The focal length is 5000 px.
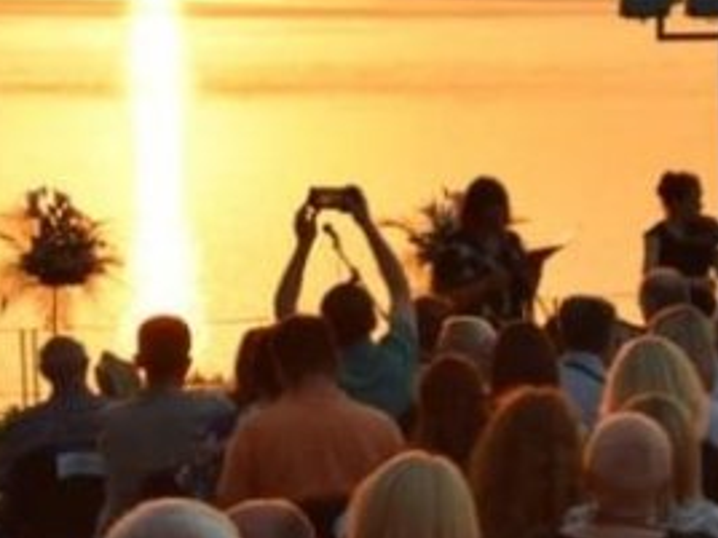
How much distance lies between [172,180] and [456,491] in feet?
203

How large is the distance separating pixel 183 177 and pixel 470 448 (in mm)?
59945

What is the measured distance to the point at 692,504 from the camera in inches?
389

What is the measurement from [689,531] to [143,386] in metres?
4.10

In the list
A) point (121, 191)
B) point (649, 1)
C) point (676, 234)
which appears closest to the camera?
point (676, 234)

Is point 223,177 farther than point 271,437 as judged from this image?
Yes

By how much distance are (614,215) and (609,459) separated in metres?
47.1

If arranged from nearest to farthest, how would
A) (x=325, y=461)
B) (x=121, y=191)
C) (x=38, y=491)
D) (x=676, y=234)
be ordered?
(x=325, y=461), (x=38, y=491), (x=676, y=234), (x=121, y=191)

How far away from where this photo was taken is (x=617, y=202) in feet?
195

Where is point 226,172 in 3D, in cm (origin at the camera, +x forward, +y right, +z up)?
(7322, -194, 141)

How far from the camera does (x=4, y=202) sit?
61.8 meters

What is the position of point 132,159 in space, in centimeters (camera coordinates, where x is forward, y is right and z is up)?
(7929, -359, 174)

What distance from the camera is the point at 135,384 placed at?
15728 mm

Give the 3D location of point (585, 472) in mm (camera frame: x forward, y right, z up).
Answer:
(9219, 418, -376)

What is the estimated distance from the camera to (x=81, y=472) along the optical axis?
13815 millimetres

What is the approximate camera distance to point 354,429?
11488mm

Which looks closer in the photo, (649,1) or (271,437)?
(271,437)

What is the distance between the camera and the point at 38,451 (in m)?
13.9

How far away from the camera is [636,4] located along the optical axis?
28367 millimetres

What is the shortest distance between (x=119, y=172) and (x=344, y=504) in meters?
62.6

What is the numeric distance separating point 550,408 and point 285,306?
4.72 metres

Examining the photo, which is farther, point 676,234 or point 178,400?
point 676,234

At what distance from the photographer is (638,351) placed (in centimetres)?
1119
